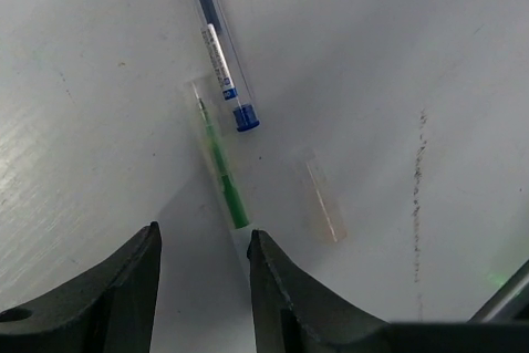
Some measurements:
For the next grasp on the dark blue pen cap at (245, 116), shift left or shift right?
right
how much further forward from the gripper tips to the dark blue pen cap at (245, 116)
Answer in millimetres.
33
